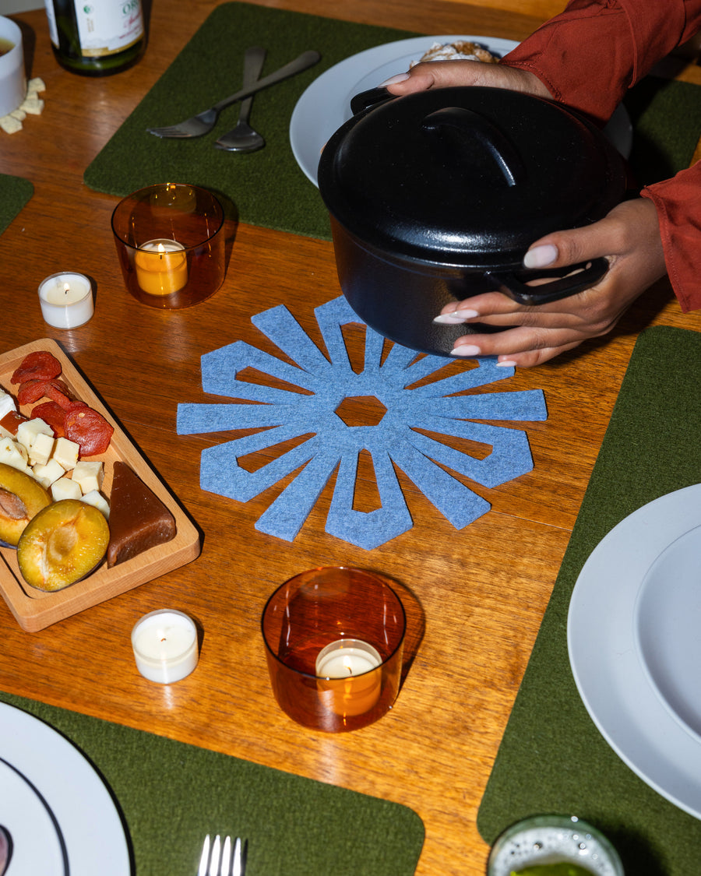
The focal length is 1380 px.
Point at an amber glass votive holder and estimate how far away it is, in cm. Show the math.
Location: (335, 647)
Edge pixels: (333, 567), (335, 731)
Size in pixels = √((335 − 333)² + (731 − 567)²) = 164 px
Physical size ≈ 9.6 cm
Depth = focal length × physical size / size in pixels = 1380 × 9.6 / 164 = 80.8 cm
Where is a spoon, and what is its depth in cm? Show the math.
Location: (243, 127)
Edge pixels: (238, 152), (257, 46)
Size in pixels = √((257 − 238)² + (152 − 46)²) = 108 px
Physical size ≈ 8.7 cm
Depth = focal length × physical size / size in pixels = 1380 × 8.7 / 108 = 111.2 cm
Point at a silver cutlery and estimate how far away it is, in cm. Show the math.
Location: (213, 111)
Edge pixels: (156, 135), (318, 54)
Size in pixels = √((318 − 156)² + (135 − 54)²) = 181 px
Physical size ≈ 14.8 cm
Depth = focal length × physical size / size in pixels = 1380 × 14.8 / 181 = 112.8 cm
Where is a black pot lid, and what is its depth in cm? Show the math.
Location: (468, 176)
Edge pixels: (318, 179), (623, 168)
Size in pixels = √((623 − 318)² + (179 − 168)²) = 305 px
Physical size ≈ 17.8 cm
Depth = focal length × physical size / size in pixels = 1380 × 17.8 / 305 = 80.5 cm
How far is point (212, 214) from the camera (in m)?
1.010
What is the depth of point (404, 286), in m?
0.819
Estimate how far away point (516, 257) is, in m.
0.787
